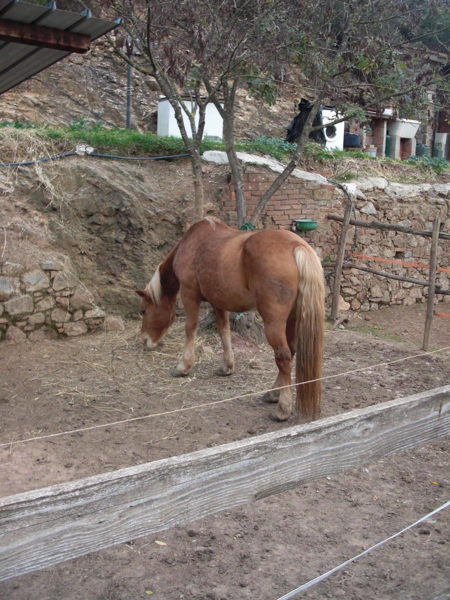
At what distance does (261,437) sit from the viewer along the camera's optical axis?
1.72 metres

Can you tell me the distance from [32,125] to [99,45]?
6.14m

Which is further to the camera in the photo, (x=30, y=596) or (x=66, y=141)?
(x=66, y=141)

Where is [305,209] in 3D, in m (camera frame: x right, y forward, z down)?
(1.21, 7.96, -1.35)

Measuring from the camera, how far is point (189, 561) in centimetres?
258

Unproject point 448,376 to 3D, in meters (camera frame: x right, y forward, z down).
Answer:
(2.34, 5.55, 0.80)

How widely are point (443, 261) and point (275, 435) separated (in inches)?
361

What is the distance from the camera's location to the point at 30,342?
594 cm

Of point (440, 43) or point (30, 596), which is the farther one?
point (440, 43)

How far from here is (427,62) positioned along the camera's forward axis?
10133 mm

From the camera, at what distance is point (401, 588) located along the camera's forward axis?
2.31 metres

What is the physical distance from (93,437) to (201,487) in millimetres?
2565

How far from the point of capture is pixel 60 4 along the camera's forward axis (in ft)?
22.4

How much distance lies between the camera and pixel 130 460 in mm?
3572

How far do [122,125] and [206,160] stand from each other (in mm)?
4888

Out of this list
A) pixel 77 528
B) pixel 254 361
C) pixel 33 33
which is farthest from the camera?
pixel 254 361

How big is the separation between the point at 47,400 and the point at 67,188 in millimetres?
3332

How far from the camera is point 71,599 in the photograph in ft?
7.56

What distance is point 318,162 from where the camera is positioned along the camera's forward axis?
9.11 metres

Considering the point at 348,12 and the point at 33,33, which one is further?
the point at 348,12

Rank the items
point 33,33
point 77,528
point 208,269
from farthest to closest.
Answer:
point 208,269 > point 33,33 > point 77,528

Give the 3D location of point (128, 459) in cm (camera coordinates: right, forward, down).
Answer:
(-65, 358, 108)

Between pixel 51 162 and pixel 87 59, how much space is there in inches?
270
